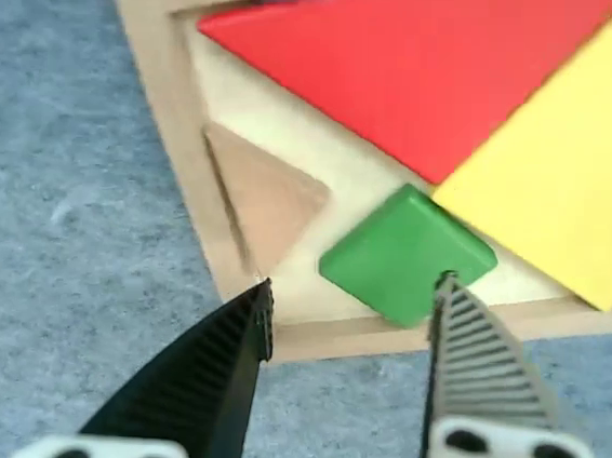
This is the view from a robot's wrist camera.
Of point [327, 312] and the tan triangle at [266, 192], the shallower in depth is the tan triangle at [266, 192].
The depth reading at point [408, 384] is 0.182 m.
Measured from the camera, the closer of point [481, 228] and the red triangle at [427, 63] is the red triangle at [427, 63].
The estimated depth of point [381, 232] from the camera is 0.132 m.
